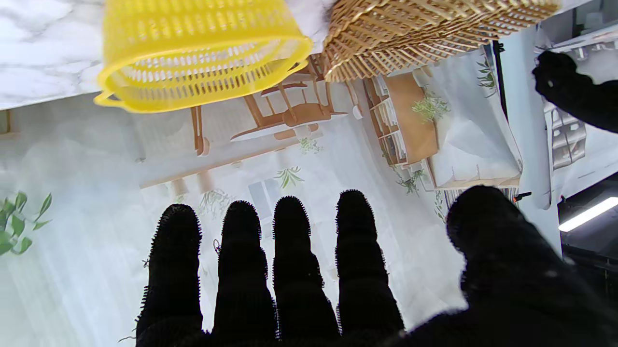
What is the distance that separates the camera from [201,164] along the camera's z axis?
645mm

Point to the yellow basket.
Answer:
(203,53)

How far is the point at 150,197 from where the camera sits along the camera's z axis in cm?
59.1

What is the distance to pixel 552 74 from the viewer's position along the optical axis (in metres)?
0.25

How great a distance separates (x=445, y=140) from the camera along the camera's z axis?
1112mm

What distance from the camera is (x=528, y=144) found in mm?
1517

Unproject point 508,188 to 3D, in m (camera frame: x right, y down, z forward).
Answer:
(0.935, 0.053, 1.185)

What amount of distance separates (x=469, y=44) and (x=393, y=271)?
0.70 metres

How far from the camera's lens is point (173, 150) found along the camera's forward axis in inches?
24.54

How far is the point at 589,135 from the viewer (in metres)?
2.03

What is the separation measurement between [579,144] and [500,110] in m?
1.42

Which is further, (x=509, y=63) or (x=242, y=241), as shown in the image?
(x=509, y=63)

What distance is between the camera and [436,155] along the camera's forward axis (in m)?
1.10

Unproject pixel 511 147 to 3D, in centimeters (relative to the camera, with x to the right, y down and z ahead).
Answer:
(96.7, -13.6, 121.1)

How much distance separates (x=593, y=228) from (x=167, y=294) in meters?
4.38

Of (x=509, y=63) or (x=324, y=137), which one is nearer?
(x=324, y=137)

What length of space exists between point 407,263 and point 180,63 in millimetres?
910

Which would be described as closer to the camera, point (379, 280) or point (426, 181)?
point (379, 280)
